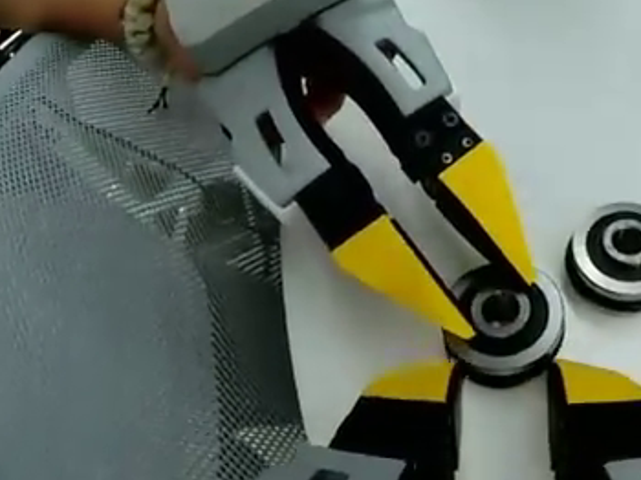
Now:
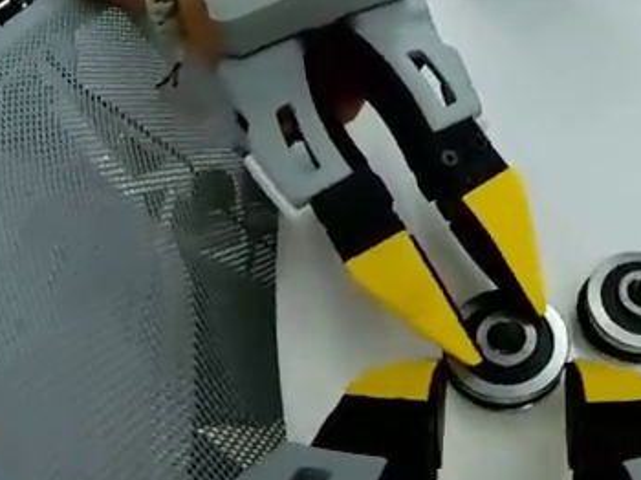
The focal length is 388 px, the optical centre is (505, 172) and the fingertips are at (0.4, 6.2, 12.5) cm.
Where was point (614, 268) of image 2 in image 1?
[598, 220]
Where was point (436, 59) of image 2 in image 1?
[404, 44]
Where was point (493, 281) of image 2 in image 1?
[483, 255]
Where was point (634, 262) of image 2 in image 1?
[618, 212]
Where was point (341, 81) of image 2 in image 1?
[313, 80]
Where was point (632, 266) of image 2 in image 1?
[616, 216]
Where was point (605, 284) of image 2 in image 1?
[589, 236]
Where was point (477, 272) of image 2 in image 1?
[467, 247]
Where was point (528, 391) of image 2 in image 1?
[527, 360]
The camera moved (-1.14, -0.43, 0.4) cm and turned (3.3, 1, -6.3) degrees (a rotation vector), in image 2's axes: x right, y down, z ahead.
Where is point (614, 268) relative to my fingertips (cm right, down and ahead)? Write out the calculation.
Match in image 1: (598, 220)
Lens distortion: too large to triangulate
Estimated depth ≈ 14.0 cm
Right of the camera ≈ 4.1 cm
Down from the camera ≈ 3.6 cm
Offset = (right, down, depth) − fingertips = (4.1, 3.6, 14.0) − (0.4, 6.2, 12.5) = (3.7, -2.6, 1.5) cm
Between the fingers? no
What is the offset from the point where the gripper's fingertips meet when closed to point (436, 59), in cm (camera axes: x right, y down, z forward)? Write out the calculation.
Match in image 1: (404, 44)
Lens distortion: too large to triangulate
Estimated depth ≈ 13.1 cm
Right of the camera ≈ -2.4 cm
Down from the camera ≈ -4.0 cm
Offset = (right, down, depth) − fingertips = (-2.4, -4.0, 13.1) − (0.4, 6.2, 12.5) = (-2.8, -10.2, 0.6) cm
Between the fingers? no
